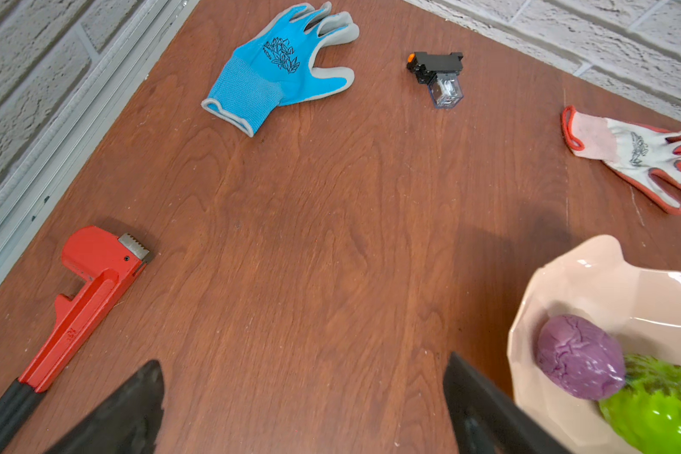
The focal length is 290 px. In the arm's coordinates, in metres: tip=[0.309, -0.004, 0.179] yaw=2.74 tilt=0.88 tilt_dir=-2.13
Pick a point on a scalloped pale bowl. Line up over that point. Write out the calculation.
Scalloped pale bowl: at (616, 290)
Where the gripper would land: (272, 344)
Offset right in the picture ≈ 0.344 m
Offset up in the picture ≈ 0.043 m
Picture right, in the arm's axes = (cos(yaw), sin(yaw)) = (cos(2.74), sin(2.74)) = (-0.920, 0.391)
Picture up, in the arm's axes = (-sin(yaw), cos(yaw)) = (-0.391, -0.920)
Move = offset right × picture right + offset up × picture up = 0.344 × (-0.920, 0.391) + 0.043 × (-0.391, -0.920) = (-0.333, 0.095) m
Goal = tip + move = (0.309, -0.004) + (-0.333, 0.095) = (-0.024, 0.091) m
Length of the move = √((-0.333)² + 0.095²) = 0.346 m
Lined up to begin with (within 0.02 m)? 0.346 ≥ 0.02, so no
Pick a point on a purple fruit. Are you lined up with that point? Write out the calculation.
Purple fruit: at (579, 356)
Where the gripper would land: (272, 344)
Offset right in the picture ≈ 0.249 m
Offset up in the picture ≈ -0.010 m
Picture right, in the arm's axes = (cos(yaw), sin(yaw)) = (cos(2.74), sin(2.74)) = (-0.920, 0.391)
Picture up, in the arm's axes = (-sin(yaw), cos(yaw)) = (-0.391, -0.920)
Move = offset right × picture right + offset up × picture up = 0.249 × (-0.920, 0.391) + (-0.010) × (-0.391, -0.920) = (-0.225, 0.107) m
Goal = tip + move = (0.309, -0.004) + (-0.225, 0.107) = (0.084, 0.103) m
Length of the move = √((-0.225)² + 0.107²) = 0.249 m
Lined up (within 0.02 m)? 0.249 ≥ 0.02, so no
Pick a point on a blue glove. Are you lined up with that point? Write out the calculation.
Blue glove: at (268, 77)
Where the gripper would land: (272, 344)
Offset right in the picture ≈ -0.016 m
Offset up in the picture ≈ 0.262 m
Picture right, in the arm's axes = (cos(yaw), sin(yaw)) = (cos(2.74), sin(2.74)) = (-0.920, 0.391)
Picture up, in the arm's axes = (-sin(yaw), cos(yaw)) = (-0.391, -0.920)
Move = offset right × picture right + offset up × picture up = -0.016 × (-0.920, 0.391) + 0.262 × (-0.391, -0.920) = (-0.088, -0.247) m
Goal = tip + move = (0.309, -0.004) + (-0.088, -0.247) = (0.221, -0.251) m
Length of the move = √((-0.088)² + (-0.247)²) = 0.262 m
Lined up (within 0.02 m)? 0.262 ≥ 0.02, so no
